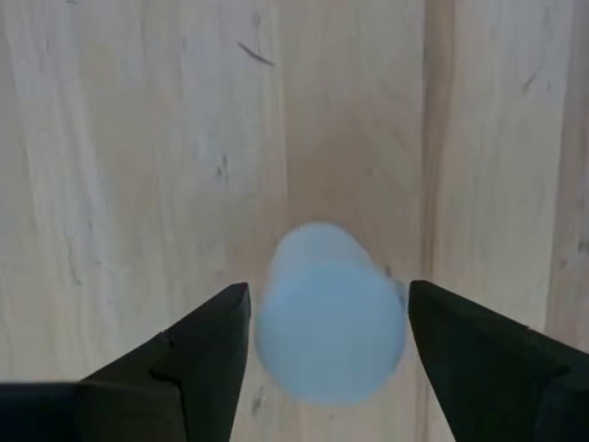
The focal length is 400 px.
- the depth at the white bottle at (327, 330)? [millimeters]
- The depth is 82mm.
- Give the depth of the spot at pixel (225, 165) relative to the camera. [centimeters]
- 13.9cm or so.
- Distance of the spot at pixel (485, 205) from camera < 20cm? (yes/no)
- yes
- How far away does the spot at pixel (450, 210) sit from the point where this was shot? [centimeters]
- Roughly 13.9cm.
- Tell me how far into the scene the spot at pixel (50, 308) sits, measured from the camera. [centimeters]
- Maybe 15.0cm.
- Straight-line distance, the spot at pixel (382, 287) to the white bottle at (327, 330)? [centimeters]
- I get 1.5cm.
